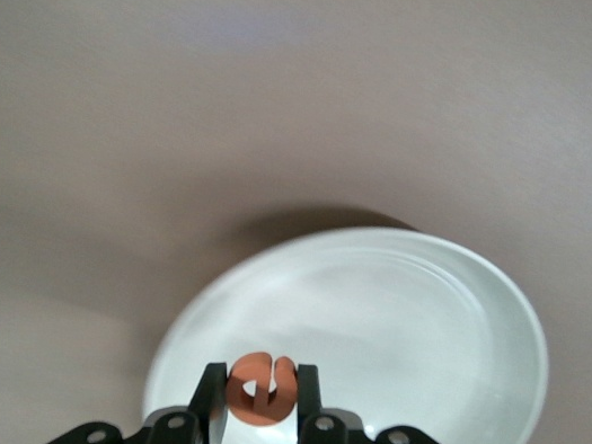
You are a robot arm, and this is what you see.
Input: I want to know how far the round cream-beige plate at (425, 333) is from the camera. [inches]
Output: 8.8
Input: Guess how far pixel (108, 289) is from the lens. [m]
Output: 0.202
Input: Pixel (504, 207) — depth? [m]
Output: 0.212
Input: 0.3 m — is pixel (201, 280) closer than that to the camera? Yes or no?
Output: yes
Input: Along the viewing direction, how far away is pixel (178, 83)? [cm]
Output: 17.7
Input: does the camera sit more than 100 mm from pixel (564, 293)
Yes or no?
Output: yes
